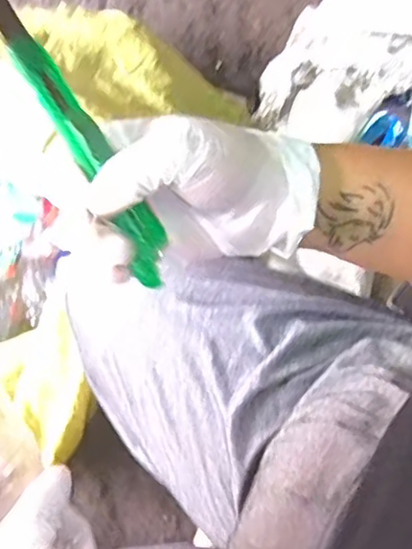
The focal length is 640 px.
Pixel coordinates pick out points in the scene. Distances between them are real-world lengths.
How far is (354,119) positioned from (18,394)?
57.5 centimetres

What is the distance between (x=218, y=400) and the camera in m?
0.47

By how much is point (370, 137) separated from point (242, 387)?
0.52 metres

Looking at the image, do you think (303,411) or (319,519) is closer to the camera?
(319,519)

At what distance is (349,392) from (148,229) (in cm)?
17.6

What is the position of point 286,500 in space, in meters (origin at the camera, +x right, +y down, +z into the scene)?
(0.047, 0.133, 0.372)

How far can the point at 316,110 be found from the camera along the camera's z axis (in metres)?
0.89

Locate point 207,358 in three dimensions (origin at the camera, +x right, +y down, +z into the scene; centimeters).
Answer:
(0.1, 6.4, 48.3)

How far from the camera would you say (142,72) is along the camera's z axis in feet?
3.01

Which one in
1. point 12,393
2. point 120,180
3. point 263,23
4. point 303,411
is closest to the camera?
point 120,180

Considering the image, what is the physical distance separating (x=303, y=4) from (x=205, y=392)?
0.89m

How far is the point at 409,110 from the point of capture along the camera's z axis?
0.89 m

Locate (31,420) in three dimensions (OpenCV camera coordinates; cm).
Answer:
(-23.5, 19.6, 83.1)

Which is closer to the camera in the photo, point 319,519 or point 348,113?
point 319,519

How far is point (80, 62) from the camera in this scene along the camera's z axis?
88.6 cm

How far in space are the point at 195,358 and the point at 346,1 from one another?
675mm

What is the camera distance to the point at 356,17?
925 millimetres

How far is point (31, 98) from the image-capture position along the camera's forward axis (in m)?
0.83

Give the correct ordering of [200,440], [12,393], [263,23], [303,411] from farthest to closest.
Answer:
[263,23]
[12,393]
[200,440]
[303,411]

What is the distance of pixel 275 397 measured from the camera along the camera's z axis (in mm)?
464

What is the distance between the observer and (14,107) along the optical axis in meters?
0.84

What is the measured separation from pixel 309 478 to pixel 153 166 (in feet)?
0.66

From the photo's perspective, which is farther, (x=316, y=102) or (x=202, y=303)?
(x=316, y=102)
